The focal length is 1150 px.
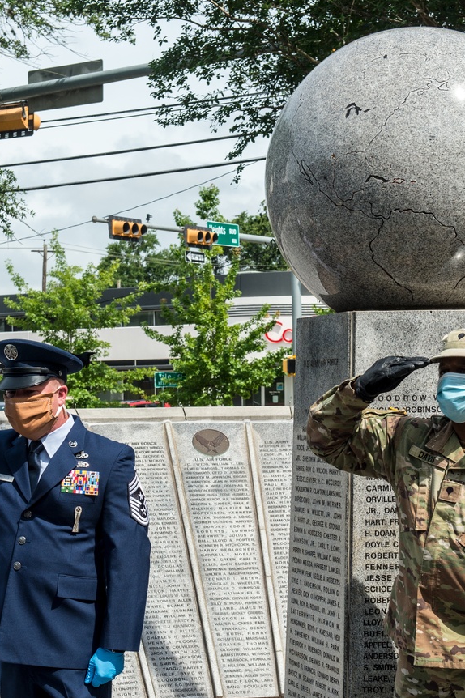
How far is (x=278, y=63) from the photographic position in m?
15.7

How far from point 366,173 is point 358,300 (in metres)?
0.48

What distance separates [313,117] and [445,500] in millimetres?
1392

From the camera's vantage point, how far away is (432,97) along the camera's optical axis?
3.74 m

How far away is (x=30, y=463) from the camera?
414 cm

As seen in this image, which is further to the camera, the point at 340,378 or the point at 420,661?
the point at 340,378

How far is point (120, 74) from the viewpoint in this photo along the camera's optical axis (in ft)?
46.3

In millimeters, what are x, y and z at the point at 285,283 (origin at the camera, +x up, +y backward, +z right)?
(2820, -50218, 2314)

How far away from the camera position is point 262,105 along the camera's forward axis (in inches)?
632

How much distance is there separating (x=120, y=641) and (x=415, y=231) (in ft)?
5.62

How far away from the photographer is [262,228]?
61.8 meters

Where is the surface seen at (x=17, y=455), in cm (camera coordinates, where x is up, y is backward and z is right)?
(-39, -419, -78)

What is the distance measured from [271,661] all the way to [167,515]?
1072mm

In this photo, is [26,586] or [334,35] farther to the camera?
[334,35]

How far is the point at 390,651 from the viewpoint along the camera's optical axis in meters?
3.73

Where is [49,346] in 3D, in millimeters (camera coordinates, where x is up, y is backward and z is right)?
(8, -4063, -641)

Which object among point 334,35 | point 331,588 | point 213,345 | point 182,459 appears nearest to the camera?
point 331,588

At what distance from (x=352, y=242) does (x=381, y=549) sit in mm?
1026

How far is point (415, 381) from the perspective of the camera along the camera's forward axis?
3813mm

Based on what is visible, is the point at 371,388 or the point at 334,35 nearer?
the point at 371,388

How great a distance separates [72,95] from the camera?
14486 millimetres

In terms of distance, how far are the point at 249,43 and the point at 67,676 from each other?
12.7 m

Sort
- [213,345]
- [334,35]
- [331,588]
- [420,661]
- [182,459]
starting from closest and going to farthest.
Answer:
[420,661], [331,588], [182,459], [334,35], [213,345]
